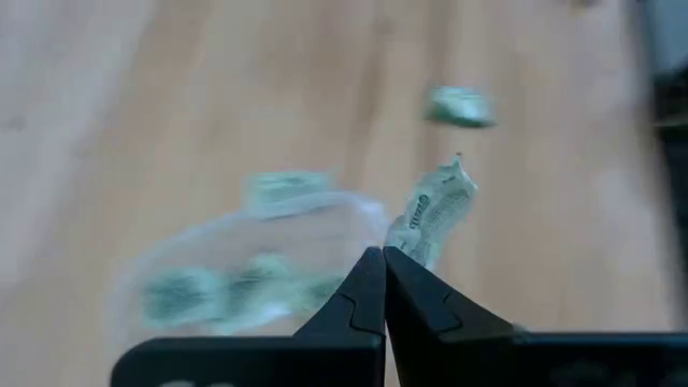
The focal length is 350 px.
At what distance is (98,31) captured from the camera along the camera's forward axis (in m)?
0.266

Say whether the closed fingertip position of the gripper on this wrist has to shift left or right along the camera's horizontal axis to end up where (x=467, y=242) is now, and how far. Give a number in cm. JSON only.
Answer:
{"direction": "right", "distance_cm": 7.0}

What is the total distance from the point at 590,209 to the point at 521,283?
82 millimetres

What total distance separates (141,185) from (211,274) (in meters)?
0.079

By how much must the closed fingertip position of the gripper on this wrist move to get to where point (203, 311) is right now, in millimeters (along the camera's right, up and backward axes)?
(-91, -45, -86)

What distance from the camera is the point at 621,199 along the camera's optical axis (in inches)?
10.00

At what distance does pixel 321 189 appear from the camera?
0.235 m

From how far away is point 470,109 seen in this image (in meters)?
0.266

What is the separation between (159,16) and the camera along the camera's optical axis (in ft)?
0.907

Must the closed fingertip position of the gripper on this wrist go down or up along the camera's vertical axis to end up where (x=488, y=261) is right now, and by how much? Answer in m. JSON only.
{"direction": "down", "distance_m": 0.023}

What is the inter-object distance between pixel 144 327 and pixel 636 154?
1.198 feet

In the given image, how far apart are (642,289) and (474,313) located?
0.245 metres

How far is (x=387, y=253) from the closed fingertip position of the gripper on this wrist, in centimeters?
0.9

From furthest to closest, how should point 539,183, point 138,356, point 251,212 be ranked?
point 539,183 → point 251,212 → point 138,356

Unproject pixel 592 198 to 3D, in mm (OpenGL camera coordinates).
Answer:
(180, -1, -252)

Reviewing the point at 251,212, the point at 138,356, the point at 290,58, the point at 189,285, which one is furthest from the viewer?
the point at 290,58

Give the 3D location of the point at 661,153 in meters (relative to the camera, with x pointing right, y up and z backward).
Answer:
(0.243, 0.034, -0.266)

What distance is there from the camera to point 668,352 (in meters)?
0.035

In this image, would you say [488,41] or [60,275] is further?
[488,41]

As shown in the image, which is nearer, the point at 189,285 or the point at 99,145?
the point at 189,285

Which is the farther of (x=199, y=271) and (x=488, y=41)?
(x=488, y=41)

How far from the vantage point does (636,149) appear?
27.1cm

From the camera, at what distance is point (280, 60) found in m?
0.271

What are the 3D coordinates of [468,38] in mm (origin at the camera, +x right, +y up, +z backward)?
(104, 136, -296)

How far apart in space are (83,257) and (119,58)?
0.150m

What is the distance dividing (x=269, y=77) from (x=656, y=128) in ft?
1.001

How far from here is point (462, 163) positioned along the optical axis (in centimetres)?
25.2
